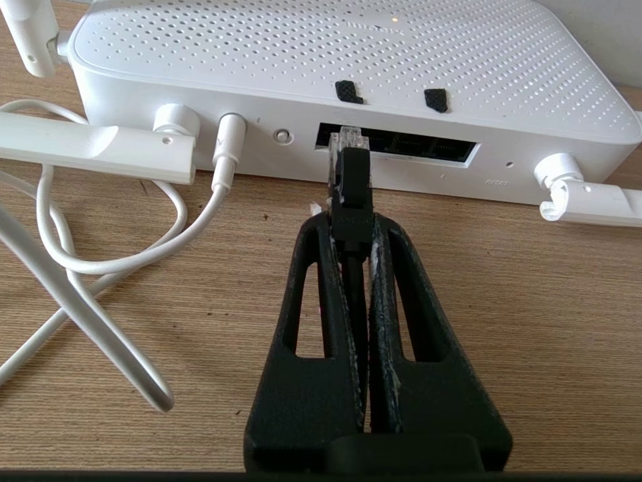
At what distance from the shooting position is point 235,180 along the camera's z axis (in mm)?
155

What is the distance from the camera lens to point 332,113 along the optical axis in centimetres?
13.6

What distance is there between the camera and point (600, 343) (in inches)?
5.39

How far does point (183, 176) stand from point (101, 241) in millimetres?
34

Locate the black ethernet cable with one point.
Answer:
[350, 187]

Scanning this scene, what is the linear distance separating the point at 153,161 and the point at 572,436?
0.138m

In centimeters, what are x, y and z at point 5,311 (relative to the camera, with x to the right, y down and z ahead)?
(-8.2, 1.8, 11.0)

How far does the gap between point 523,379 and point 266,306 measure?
7.8 cm

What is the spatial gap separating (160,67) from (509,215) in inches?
5.22

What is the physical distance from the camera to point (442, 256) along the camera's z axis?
148 millimetres

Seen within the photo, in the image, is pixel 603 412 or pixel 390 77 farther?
pixel 390 77

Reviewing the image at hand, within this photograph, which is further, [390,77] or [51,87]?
[51,87]

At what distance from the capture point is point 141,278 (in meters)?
0.123

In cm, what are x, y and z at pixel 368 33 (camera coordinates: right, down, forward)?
(1.8, -7.7, 16.2)

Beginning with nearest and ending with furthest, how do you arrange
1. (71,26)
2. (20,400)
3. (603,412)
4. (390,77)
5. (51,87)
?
(20,400) < (603,412) < (390,77) < (51,87) < (71,26)

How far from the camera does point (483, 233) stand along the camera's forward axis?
0.514 feet

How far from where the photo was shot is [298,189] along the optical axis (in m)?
0.157

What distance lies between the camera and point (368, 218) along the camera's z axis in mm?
115
